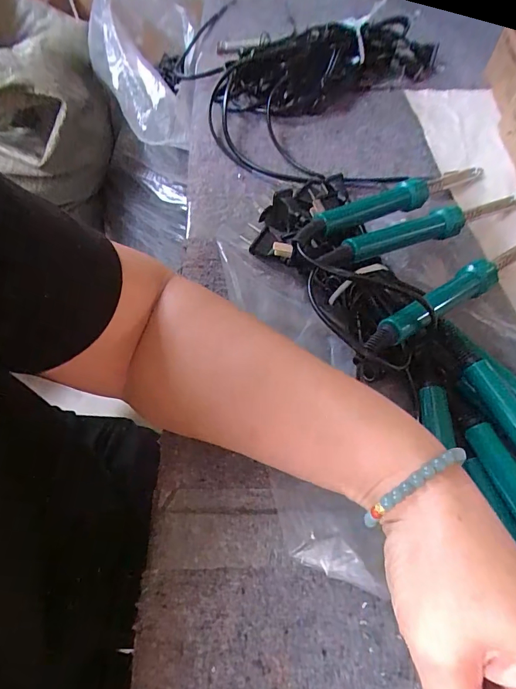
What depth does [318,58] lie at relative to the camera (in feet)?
1.297

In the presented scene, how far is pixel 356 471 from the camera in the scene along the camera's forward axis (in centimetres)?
18.7

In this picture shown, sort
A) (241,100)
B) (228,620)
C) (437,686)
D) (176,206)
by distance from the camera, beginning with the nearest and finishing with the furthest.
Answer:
(437,686), (228,620), (241,100), (176,206)

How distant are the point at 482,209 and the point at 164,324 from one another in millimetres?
294

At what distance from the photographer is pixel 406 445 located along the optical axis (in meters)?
0.187

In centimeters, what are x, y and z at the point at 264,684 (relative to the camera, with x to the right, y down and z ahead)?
(0.3, 17.6, 21.4)

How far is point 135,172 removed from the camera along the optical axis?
2.235ft

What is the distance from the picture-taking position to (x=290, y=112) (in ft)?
1.404

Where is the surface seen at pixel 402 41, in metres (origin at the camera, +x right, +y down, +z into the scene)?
(0.149, -0.311, 0.425)

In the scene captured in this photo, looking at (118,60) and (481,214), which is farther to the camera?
(118,60)

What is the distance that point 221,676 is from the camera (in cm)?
21.6

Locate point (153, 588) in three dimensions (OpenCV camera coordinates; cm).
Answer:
(-6.0, 13.9, 23.6)

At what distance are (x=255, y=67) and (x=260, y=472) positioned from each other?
376 millimetres

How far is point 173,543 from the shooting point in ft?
0.803

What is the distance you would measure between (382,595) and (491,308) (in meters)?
0.208

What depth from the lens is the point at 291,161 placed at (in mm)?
416

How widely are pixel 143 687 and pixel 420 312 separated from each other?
0.837ft

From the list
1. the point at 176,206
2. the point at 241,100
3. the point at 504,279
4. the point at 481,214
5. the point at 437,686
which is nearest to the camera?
the point at 437,686

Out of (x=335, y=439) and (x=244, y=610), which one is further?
(x=244, y=610)

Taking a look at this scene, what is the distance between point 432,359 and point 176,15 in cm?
69.9

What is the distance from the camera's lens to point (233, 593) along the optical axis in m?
0.234

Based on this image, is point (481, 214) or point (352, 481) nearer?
point (352, 481)

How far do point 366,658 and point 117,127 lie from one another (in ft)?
2.351
